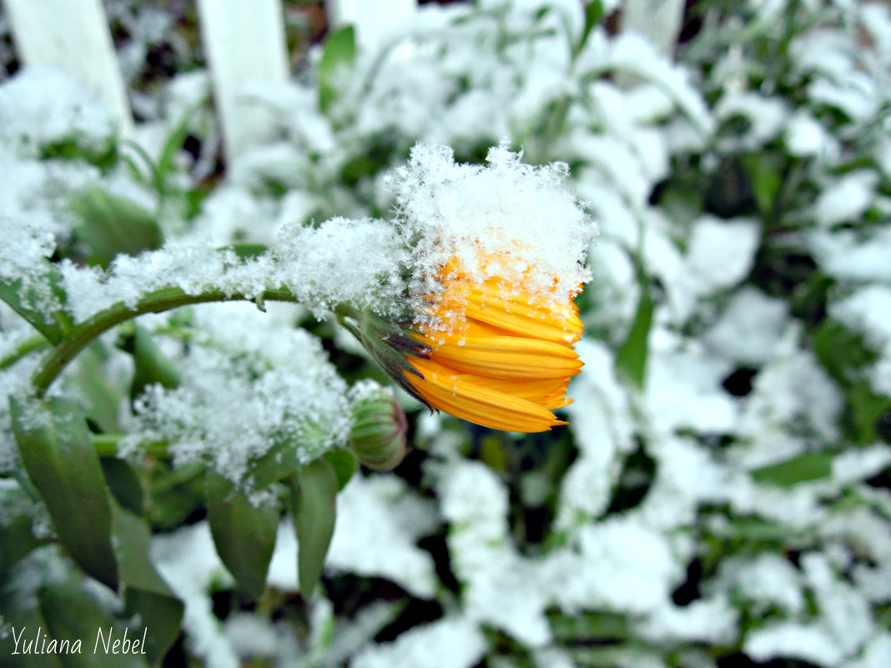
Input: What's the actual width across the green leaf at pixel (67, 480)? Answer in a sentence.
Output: From the image, the width of the green leaf at pixel (67, 480) is estimated at 0.4 inches.
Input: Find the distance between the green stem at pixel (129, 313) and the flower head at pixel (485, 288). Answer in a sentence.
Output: The real-world distance between the green stem at pixel (129, 313) and the flower head at pixel (485, 288) is approximately 1.9 inches.
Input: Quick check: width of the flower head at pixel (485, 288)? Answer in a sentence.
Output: Edge to edge, the flower head at pixel (485, 288) spans 1.2 inches.
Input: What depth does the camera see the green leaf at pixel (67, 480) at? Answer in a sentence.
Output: Along the camera's viewing axis, the green leaf at pixel (67, 480) is 4.3 inches out.
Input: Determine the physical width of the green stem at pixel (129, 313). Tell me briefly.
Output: The green stem at pixel (129, 313) measures 0.1 inches across.
